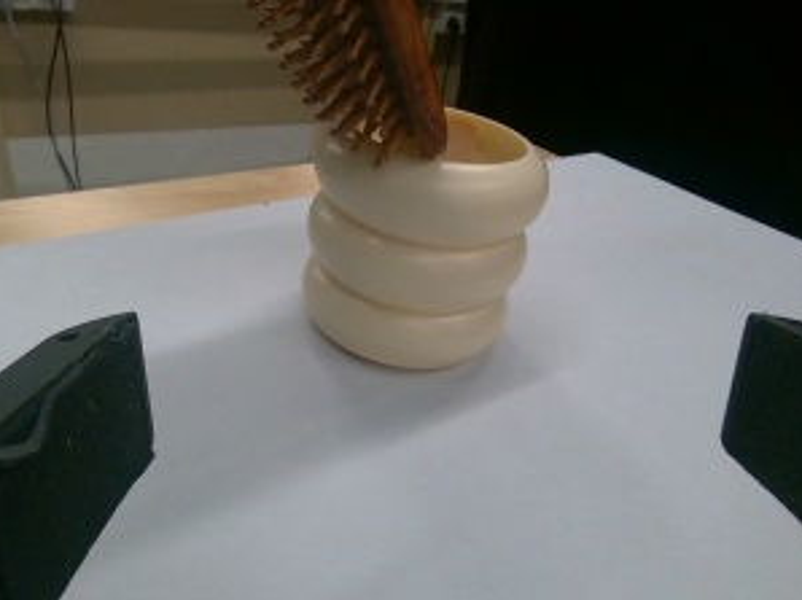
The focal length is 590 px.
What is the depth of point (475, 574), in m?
0.193
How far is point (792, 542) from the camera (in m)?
0.223
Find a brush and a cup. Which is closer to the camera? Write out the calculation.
Brush: pixel (370, 60), depth ≈ 18.3 cm
Cup: pixel (423, 243), depth ≈ 23.4 cm
Depths: 18.3 < 23.4
Closer to the camera: brush
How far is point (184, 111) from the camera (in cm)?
145.5
